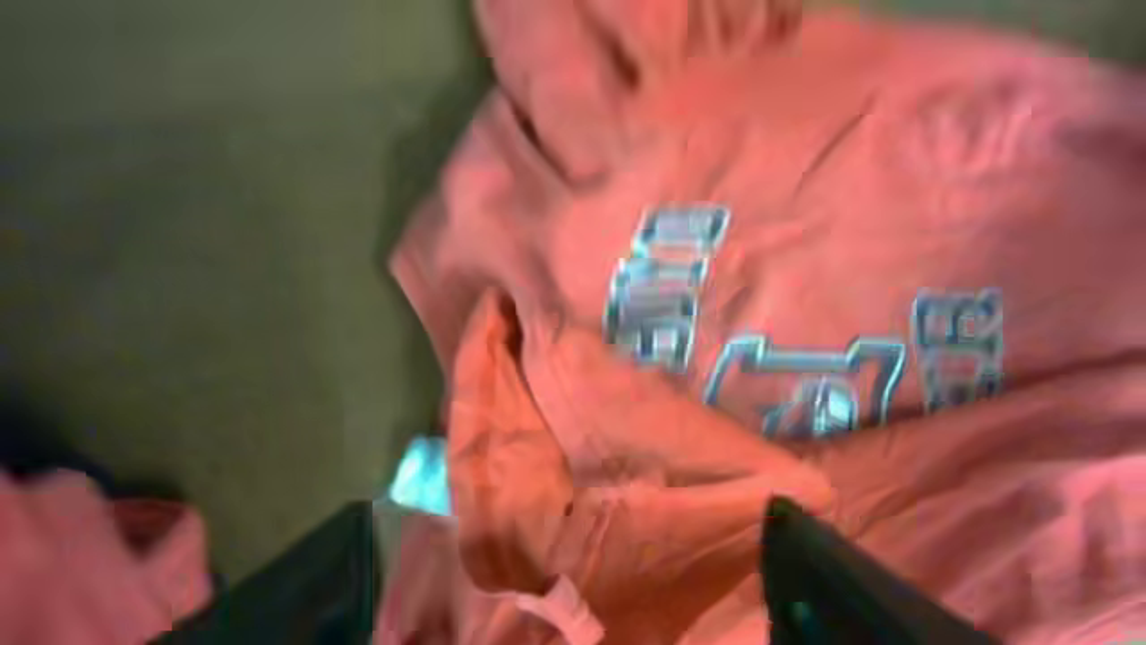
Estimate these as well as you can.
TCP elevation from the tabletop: 18.1 cm
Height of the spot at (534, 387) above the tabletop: 2.2 cm
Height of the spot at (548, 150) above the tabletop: 2.8 cm
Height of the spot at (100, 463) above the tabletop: 0.0 cm
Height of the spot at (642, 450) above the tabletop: 1.6 cm
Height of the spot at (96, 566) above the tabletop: 6.0 cm
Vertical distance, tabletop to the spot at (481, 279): 2.0 cm
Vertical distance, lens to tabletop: 27.8 cm
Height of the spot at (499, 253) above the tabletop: 2.1 cm
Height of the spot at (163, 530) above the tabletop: 2.8 cm
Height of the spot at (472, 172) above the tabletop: 2.3 cm
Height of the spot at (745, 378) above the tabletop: 0.0 cm
